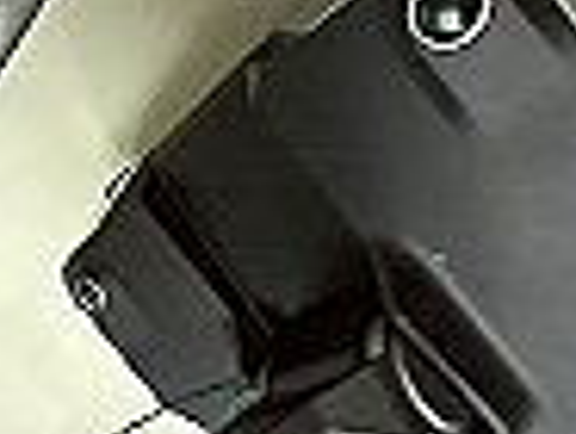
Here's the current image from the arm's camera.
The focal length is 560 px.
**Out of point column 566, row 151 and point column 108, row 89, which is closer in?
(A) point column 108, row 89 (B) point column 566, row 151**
(B)

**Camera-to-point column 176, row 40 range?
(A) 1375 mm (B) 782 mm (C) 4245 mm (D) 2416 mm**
(B)

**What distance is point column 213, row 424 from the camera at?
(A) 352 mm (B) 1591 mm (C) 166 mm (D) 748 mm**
(D)

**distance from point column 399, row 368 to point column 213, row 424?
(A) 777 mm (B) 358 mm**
(B)

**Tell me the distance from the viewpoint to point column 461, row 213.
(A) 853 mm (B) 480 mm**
(B)

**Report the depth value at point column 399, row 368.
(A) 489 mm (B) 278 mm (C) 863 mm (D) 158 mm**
(A)

